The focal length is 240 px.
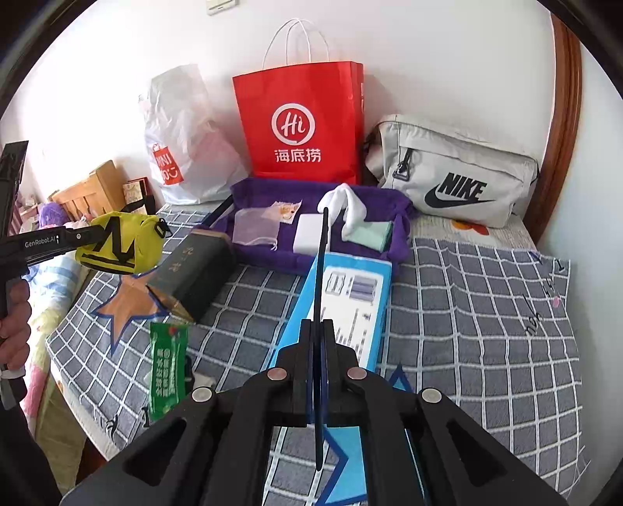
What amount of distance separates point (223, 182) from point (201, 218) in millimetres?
92

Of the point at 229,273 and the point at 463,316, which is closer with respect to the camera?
the point at 463,316

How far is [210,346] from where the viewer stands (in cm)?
26.4

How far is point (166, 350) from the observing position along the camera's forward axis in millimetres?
230

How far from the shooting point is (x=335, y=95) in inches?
13.12

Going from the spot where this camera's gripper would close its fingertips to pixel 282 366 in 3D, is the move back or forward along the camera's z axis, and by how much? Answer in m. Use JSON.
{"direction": "back", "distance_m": 0.045}

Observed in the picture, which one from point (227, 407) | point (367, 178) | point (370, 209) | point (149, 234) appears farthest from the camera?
point (367, 178)

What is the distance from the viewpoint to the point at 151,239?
0.193m

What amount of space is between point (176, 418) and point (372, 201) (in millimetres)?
437

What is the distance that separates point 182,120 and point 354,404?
505mm

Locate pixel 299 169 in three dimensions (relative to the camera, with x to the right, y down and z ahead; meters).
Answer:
(-0.034, -0.192, 0.455)

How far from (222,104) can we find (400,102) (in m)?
0.426

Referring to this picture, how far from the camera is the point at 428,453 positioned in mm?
46

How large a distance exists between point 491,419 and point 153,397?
14.75 inches

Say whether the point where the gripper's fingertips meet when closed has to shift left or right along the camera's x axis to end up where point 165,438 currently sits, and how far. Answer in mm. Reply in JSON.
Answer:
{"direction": "left", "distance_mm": 45}

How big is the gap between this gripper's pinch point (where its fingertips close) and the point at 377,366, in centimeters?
14.2

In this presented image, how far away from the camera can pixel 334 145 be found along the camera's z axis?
0.401 metres

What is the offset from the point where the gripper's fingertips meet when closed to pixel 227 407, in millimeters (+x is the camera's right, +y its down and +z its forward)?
(-30, 10, -64)

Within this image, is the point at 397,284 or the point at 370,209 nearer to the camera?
the point at 397,284

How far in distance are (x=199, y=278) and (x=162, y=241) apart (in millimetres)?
86

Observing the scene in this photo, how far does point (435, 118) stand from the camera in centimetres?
40.5

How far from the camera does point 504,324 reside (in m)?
0.243

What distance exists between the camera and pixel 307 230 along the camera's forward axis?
0.352 metres

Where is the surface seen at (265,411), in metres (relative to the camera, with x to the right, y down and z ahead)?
(-0.015, 0.043, 0.060)

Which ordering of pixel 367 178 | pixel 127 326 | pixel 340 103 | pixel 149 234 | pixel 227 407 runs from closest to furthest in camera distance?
pixel 227 407 → pixel 149 234 → pixel 127 326 → pixel 340 103 → pixel 367 178

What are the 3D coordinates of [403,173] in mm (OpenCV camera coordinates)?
(160, -168, 399)
